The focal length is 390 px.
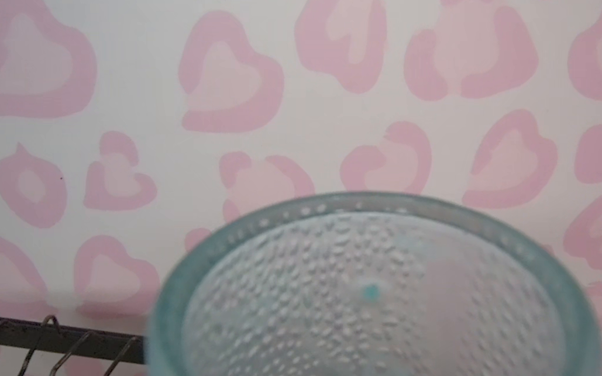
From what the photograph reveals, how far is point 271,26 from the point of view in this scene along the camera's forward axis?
23.1 centimetres

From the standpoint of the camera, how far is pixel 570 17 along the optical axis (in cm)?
21.3

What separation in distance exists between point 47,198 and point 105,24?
109 mm

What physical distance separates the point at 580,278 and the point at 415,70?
7.69 inches

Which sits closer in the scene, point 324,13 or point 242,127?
point 324,13

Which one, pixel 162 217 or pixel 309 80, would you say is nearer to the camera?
pixel 309 80

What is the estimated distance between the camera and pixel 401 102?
0.24 m

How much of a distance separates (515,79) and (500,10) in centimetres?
3.7

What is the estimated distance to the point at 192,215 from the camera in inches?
10.66

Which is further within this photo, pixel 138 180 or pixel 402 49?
pixel 138 180

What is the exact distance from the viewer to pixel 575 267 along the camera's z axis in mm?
263

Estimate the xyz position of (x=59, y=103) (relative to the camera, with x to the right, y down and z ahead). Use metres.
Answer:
(-0.135, -0.044, 0.253)

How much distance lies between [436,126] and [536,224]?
0.10 meters

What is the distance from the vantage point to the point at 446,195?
25.2cm

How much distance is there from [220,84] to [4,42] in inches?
4.45

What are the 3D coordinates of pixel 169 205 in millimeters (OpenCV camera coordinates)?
(-82, 12, 269)

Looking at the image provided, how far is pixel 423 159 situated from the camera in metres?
0.25

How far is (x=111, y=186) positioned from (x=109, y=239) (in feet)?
0.12

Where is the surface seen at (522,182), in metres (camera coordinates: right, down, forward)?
(0.149, -0.004, 0.246)

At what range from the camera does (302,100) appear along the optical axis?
24.2 centimetres

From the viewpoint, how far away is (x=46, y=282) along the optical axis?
0.960ft
